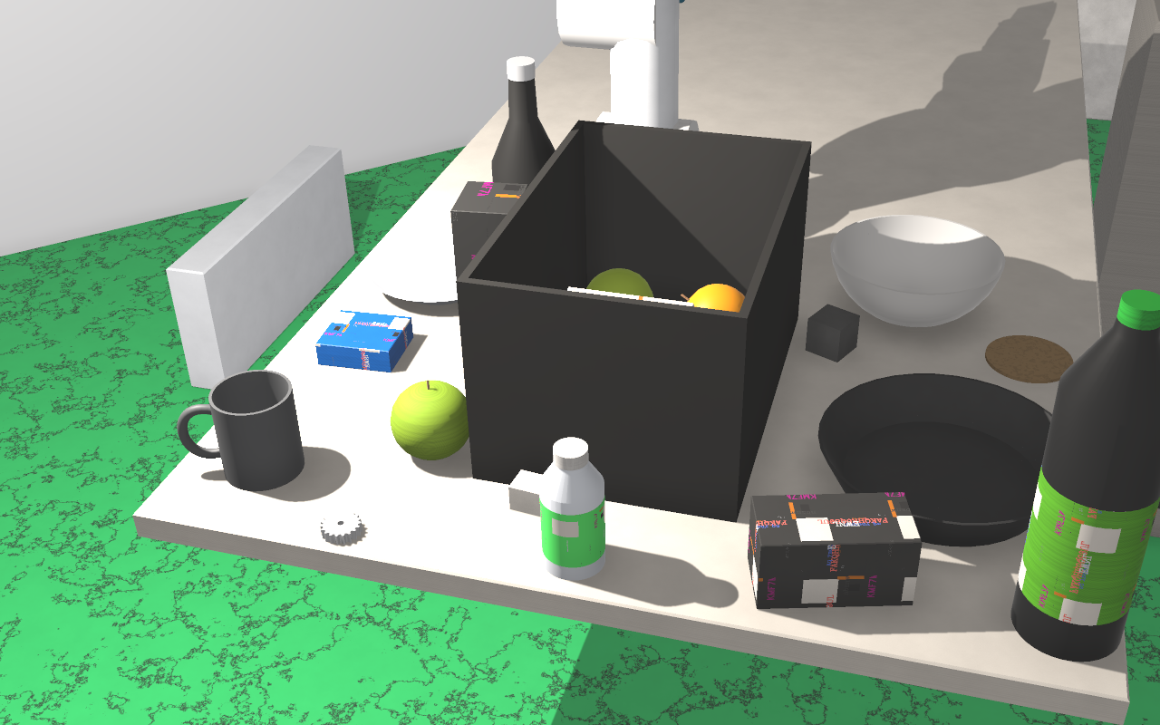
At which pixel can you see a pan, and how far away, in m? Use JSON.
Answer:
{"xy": [941, 452], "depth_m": 1.285}

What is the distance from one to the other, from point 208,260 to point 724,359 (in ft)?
5.950

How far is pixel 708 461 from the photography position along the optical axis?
1.181m

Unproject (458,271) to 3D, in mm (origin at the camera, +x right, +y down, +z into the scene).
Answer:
(-127, -95, 1359)

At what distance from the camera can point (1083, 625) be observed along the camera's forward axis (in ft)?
3.388

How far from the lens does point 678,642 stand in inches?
84.56

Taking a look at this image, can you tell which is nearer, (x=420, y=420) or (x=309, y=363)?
(x=420, y=420)

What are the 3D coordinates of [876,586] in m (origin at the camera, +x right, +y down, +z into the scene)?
(0.250, 0.189, 1.099)

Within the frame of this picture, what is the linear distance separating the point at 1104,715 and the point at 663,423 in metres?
0.430

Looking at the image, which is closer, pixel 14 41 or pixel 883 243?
pixel 883 243

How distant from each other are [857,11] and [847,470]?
4.695ft

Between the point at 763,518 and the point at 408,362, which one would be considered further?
the point at 408,362

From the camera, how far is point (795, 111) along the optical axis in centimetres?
204.1

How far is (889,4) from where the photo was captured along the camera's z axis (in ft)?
8.133

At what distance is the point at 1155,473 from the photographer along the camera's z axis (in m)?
0.956

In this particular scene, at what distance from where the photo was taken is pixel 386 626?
2194 mm

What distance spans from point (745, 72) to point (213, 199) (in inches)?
74.08

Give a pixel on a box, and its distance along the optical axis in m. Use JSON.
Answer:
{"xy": [364, 341], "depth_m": 1.440}

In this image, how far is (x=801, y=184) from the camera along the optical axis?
4.445ft
